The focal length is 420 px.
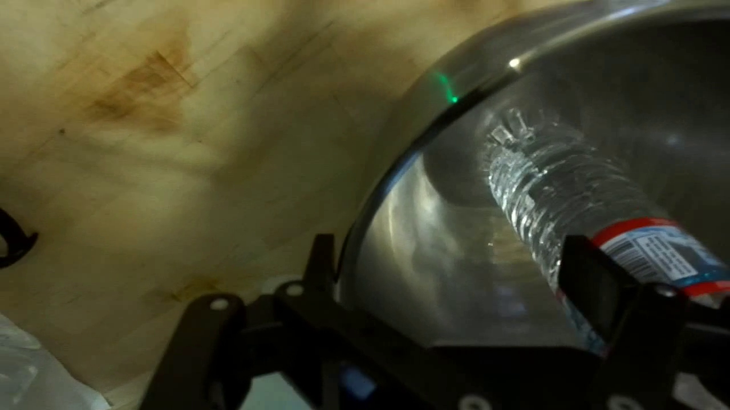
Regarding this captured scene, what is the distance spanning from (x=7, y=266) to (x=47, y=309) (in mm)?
54

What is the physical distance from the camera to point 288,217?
0.290m

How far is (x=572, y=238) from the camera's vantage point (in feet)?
0.497

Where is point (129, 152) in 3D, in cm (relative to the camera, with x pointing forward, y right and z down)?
(25.0, -14.2, -3.2)

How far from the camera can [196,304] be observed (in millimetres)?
107

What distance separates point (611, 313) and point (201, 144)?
0.736 feet

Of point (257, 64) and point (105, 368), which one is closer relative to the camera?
point (257, 64)

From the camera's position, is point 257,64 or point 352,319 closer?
point 352,319

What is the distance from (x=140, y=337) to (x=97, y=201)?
0.144 m

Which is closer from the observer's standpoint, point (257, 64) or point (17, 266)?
point (257, 64)

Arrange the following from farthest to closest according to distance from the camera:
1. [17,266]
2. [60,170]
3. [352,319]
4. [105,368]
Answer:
1. [105,368]
2. [17,266]
3. [60,170]
4. [352,319]

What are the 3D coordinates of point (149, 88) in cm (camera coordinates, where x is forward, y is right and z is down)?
(22.7, -11.9, -6.4)

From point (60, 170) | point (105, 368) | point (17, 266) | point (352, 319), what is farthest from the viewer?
point (105, 368)

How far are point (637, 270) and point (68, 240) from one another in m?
0.327

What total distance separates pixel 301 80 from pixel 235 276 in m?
0.164

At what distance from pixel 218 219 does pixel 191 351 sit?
0.677 ft

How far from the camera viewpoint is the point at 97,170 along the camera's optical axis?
255 mm

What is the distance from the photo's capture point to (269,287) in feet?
1.078

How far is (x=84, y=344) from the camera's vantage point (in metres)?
0.353

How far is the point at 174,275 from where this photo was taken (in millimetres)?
313

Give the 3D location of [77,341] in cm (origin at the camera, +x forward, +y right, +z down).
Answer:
(35.0, -24.2, 11.3)

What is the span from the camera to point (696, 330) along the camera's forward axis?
10.9 cm

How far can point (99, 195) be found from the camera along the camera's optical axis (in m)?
0.266
